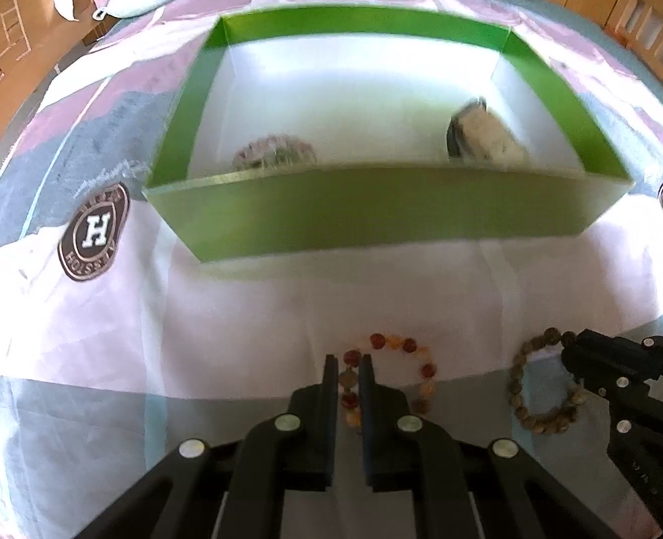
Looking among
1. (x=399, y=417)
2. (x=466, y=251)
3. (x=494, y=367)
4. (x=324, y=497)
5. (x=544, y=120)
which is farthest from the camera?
(x=544, y=120)

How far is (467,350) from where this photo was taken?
151mm

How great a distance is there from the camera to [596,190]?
124 mm

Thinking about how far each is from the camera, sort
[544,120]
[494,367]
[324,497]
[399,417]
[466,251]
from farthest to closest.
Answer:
[544,120], [466,251], [494,367], [324,497], [399,417]

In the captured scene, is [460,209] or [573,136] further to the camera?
[573,136]

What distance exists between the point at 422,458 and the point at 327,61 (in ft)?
0.981

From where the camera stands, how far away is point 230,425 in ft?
0.446

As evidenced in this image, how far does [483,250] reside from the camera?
17.5 centimetres

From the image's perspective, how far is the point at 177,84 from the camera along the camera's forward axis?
250mm

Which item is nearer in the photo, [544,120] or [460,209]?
[460,209]

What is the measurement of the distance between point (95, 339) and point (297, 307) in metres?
0.135

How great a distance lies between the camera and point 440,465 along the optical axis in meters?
0.059

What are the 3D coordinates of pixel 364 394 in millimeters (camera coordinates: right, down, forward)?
(11, 41, 95)

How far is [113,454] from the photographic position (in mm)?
123

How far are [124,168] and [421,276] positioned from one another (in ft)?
0.792

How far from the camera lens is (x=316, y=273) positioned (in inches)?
6.64

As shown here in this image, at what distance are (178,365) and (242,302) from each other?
5.1cm

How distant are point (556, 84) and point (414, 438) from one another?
0.267 metres

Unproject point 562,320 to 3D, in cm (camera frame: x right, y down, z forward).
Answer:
(14.8, 3.1, 15.6)

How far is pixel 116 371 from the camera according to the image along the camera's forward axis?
0.473 ft

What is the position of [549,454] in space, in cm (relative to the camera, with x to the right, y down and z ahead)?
(12.7, 10.7, 12.4)

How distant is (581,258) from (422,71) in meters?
0.223

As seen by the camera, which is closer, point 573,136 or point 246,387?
point 246,387
